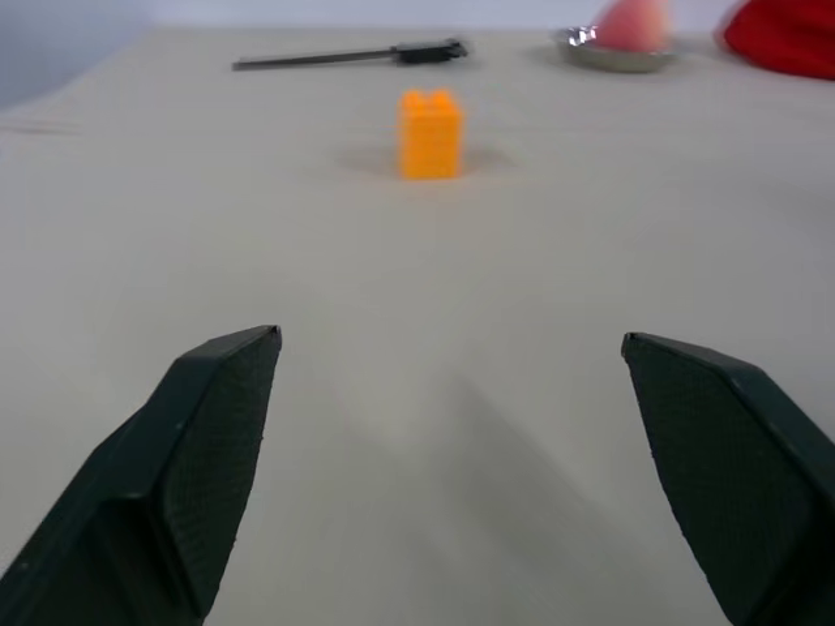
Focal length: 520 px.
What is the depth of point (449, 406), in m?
0.153
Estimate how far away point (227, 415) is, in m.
0.074
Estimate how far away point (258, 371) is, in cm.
9.0
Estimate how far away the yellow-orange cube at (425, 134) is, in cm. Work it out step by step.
Real span: about 3.5 cm
Edge pixels: (398, 134), (461, 134)
Span in the image = 461 - 398 = 63 px
Depth = focal length * real span / span in the image = 520 * 3.5 / 63 = 28.9 cm
